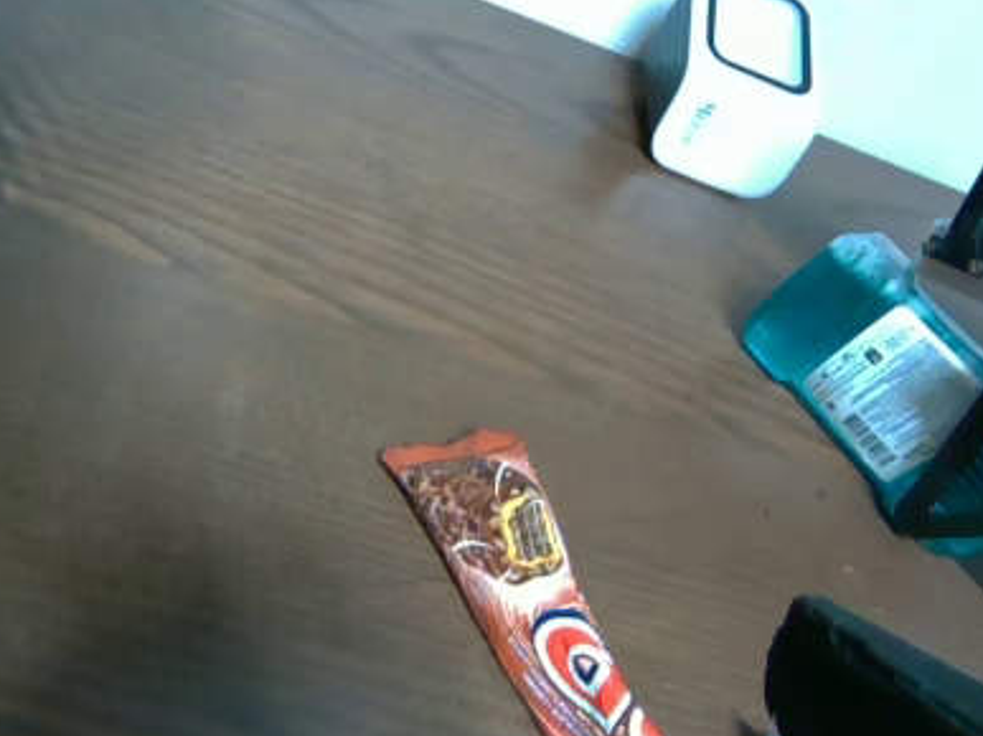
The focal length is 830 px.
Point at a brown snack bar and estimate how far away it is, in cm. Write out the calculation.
Position in the image: (471, 480)
Opposite edges: (498, 660), (588, 608)
Size in the image = sqrt((588 - 498)^2 + (660 - 608)^2) = 104 px
Physical size ≈ 3.2 cm
Depth = focal length * physical size / size in the image = 830 * 3.2 / 104 = 25.5 cm
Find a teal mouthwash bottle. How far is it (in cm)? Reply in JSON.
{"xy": [854, 338], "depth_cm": 36.4}
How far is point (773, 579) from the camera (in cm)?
31.2
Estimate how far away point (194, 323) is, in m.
0.294
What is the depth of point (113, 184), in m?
0.325
